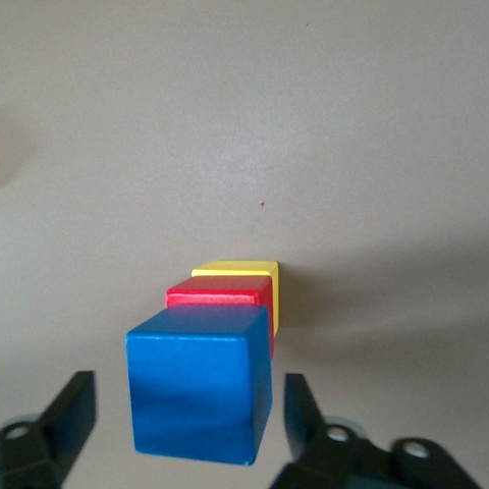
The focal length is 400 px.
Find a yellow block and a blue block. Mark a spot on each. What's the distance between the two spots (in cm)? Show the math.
Yellow block: at (229, 267), depth ~ 26.2 cm
Blue block: at (198, 359), depth ~ 14.1 cm
Difference across the image ~ 3.0 cm
Depth difference = 26.2 - 14.1 = 12.1 cm
Distance = sqrt(difference across the image**2 + depth difference**2) = sqrt(3.0**2 + 12.1**2) = 12.5 cm
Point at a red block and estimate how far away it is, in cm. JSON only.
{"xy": [204, 289], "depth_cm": 19.6}
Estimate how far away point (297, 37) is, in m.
0.266
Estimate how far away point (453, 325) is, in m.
0.257
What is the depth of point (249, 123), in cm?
27.9
